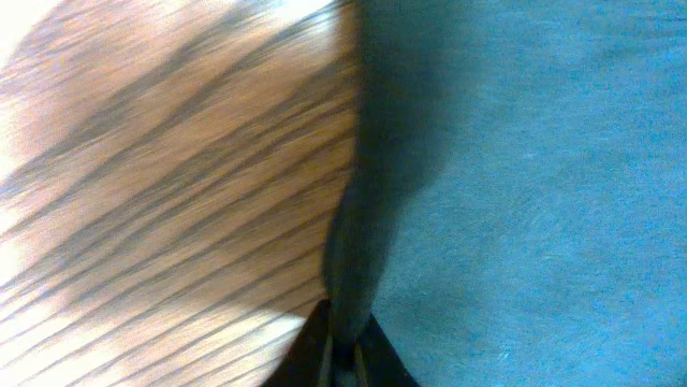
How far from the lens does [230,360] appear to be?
10.2 cm

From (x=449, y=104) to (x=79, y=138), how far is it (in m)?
0.08

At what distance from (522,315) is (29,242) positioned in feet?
0.44

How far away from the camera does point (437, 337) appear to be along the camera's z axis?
0.10 m

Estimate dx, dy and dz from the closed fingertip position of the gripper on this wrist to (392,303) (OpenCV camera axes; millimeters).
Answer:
(14, -3, 3)

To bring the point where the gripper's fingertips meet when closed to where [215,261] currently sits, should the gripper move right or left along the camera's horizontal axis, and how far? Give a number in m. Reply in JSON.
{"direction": "left", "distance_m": 0.033}

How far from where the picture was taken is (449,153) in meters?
0.08

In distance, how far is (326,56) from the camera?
75 millimetres

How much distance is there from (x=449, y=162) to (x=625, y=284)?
69mm

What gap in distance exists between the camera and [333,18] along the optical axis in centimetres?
7.3

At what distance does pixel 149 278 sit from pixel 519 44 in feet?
0.35

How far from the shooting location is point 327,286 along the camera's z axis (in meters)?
0.10

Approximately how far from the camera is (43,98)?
0.07 metres

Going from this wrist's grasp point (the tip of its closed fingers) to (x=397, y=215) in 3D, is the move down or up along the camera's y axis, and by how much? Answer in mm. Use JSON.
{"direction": "up", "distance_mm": 28}

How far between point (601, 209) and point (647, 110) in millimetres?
26

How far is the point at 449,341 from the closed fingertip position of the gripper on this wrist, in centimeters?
3.5

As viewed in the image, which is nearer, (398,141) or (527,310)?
(398,141)

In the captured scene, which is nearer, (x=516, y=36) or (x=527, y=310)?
(x=516, y=36)

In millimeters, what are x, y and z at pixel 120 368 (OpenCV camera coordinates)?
(-65, 50, 100)

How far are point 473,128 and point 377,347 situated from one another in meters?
0.05

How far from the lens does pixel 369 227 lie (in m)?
0.09

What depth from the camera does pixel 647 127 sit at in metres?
0.09

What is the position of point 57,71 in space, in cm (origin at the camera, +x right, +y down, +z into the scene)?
(-6.0, -2.5, 7.1)

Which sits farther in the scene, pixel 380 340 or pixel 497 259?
pixel 497 259

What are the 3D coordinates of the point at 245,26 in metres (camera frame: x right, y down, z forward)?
(-0.021, -0.035, 0.072)
